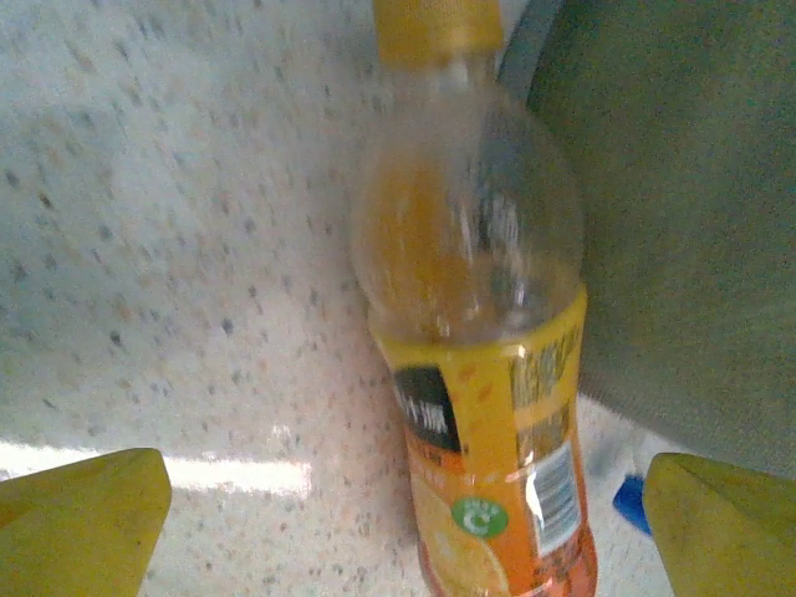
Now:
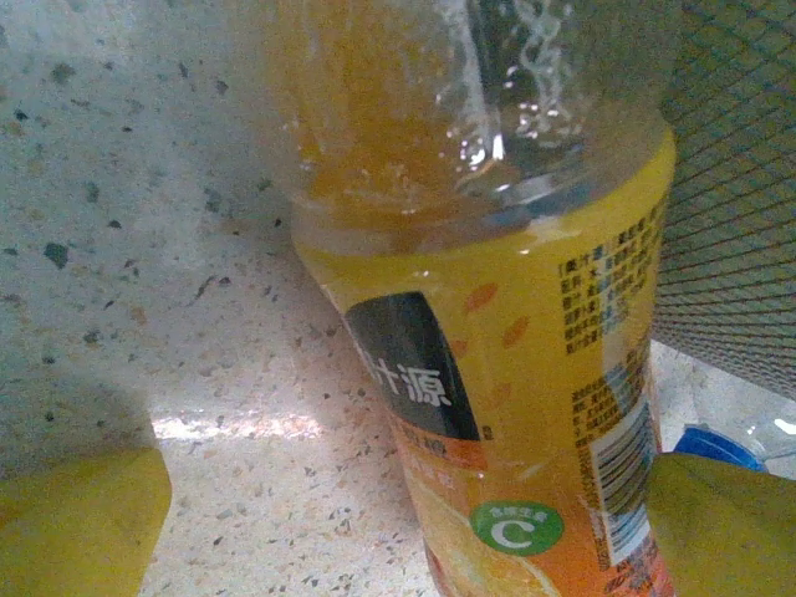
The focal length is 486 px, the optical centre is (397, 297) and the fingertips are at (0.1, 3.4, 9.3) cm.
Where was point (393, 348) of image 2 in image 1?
[419, 391]
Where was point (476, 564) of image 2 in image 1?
[452, 544]
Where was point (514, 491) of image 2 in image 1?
[479, 491]
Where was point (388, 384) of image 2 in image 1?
[412, 415]
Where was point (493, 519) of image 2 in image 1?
[465, 509]
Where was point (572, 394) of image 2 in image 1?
[516, 433]
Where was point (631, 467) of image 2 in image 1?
[557, 484]
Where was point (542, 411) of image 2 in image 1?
[498, 441]
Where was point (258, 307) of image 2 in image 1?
[330, 364]
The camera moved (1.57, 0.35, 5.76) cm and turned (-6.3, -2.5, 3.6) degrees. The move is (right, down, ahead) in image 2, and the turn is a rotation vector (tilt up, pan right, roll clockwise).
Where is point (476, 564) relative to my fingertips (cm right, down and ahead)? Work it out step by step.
Match in image 1: (452, 544)
Lens distortion: small
Without the rotation = (452, 544) rotated by (6.3, 2.5, -3.6) degrees = (484, 477)
Parallax in y = 477 − 564 = -87 px
Pixels from centre = 477 − 297 = 180 px
Depth = (focal length × move down − pixels from centre × move ahead) / parallax = (486 × 0.35 − 180 × 5.76) / (-87) = (170.1 − 1036.8) / (-87) = -866.7 / (-87) = 10.0 cm
Right of the camera = (x − centre x) × depth / focal length = (476 − 397) × 10.0 / 486 = 1.6 cm
Down from the camera = (y − centre y) × depth / focal length = (564 − 297) × 10.0 / 486 = 5.5 cm
Offset = (right, down, depth) − fingertips = (1.6, 5.5, 10.0) − (0.1, 3.4, 9.3) = (1.5, 2.1, 0.7) cm
Between the fingers? no
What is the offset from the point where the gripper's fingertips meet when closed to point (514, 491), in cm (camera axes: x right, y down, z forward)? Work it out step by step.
Match in image 1: (479, 491)
Lens distortion: small
Without the rotation = (479, 491) rotated by (6.3, 2.5, -3.6) degrees = (508, 427)
Parallax in y = 427 − 491 = -64 px
Pixels from centre = 427 − 297 = 130 px
Depth = (focal length × move down − pixels from centre × move ahead) / parallax = (486 × 0.35 − 130 × 5.76) / (-64) = (170.1 − 748.8) / (-64) = -578.7 / (-64) = 9.0 cm
Right of the camera = (x − centre x) × depth / focal length = (514 − 397) × 9.0 / 486 = 2.2 cm
Down from the camera = (y − centre y) × depth / focal length = (491 − 297) × 9.0 / 486 = 3.6 cm
Offset = (right, down, depth) − fingertips = (2.2, 3.6, 9.0) − (0.1, 3.4, 9.3) = (2.1, 0.2, -0.3) cm
Between the fingers? maybe
